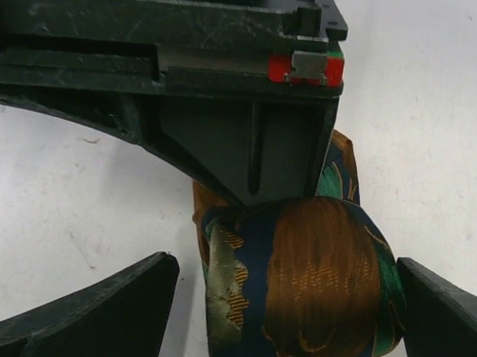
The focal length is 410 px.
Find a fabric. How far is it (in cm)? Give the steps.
Position in the image: (306, 298)
Opposite edges: (206, 285), (384, 239)
Size in pixels = √((384 − 206)² + (285 − 239)²) = 184 px
True size ≈ 5.7 cm
Depth = focal length × true size / size in pixels = 410 × 5.7 / 184 = 12.7 cm
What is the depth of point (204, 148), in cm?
14.0
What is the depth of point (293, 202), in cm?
13.9
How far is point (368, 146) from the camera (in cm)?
22.4
